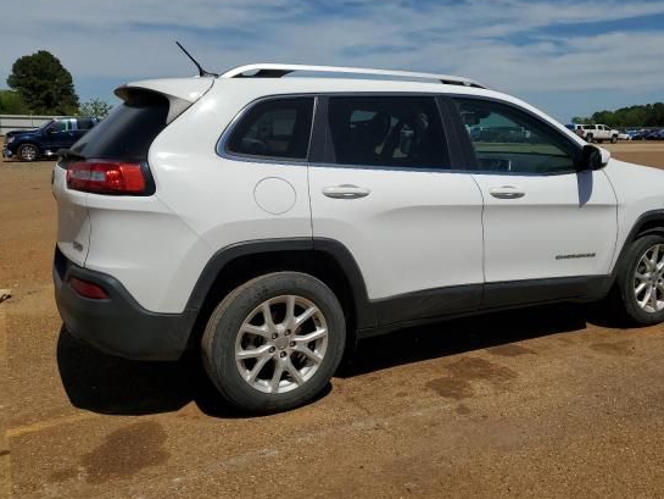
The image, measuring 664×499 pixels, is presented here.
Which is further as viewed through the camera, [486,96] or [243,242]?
[486,96]

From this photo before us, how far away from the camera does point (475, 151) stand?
4348mm

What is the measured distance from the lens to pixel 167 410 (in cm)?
389

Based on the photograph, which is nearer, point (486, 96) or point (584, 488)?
point (584, 488)

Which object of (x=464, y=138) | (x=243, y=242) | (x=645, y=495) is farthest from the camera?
(x=464, y=138)

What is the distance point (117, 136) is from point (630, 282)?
3.72 meters

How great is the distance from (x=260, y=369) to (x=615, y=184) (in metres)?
2.92

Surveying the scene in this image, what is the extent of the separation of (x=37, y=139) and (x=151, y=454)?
2562cm

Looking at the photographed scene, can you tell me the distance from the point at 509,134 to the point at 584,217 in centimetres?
79

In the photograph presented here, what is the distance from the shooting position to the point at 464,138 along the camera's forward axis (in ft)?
14.1

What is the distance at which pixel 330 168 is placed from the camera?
380cm

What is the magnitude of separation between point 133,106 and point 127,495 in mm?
2047

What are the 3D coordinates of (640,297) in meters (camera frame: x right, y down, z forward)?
(2.35, 0.36, 5.19)

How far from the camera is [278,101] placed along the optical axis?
148 inches

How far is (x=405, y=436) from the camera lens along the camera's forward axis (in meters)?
3.51

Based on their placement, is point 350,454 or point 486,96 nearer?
point 350,454

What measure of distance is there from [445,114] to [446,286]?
1.07 m

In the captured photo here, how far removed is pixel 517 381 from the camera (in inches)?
167

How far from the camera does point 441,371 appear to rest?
14.5 feet

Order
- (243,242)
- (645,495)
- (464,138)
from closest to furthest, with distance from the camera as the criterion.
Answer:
(645,495), (243,242), (464,138)

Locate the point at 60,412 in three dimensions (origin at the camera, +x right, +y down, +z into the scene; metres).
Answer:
(-1.49, 0.90, 3.84)

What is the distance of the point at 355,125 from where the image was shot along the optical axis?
3979 millimetres

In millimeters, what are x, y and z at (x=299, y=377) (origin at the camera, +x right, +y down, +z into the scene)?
(-180, 703, 3802)
